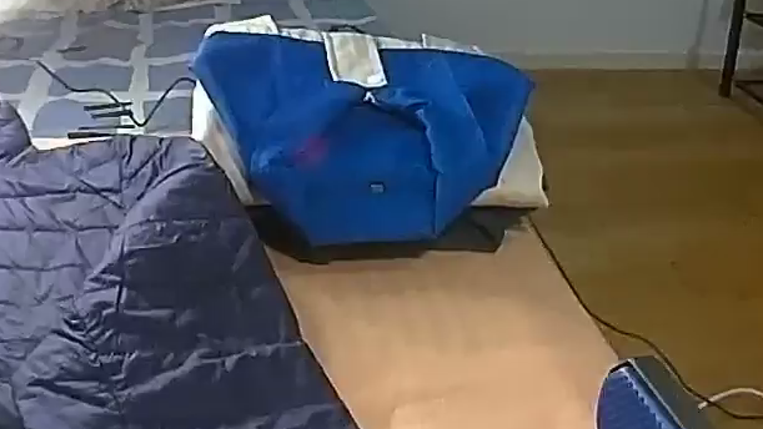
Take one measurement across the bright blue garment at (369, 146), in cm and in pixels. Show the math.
True span: about 23.8 cm
Edge pixels: (232, 134), (504, 158)
Span in the image = sqrt((504 - 232)^2 + (158 - 134)^2) = 273 px
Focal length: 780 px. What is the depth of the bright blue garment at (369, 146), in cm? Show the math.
Depth = focal length * true span / span in the image = 780 * 23.8 / 273 = 68.0 cm
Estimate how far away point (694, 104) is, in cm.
187.6
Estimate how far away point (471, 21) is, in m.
2.01
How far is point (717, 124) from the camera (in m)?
1.75
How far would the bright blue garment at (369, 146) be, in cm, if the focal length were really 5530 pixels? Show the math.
Depth = focal length * true span / span in the image = 5530 * 23.8 / 273 = 482.1 cm
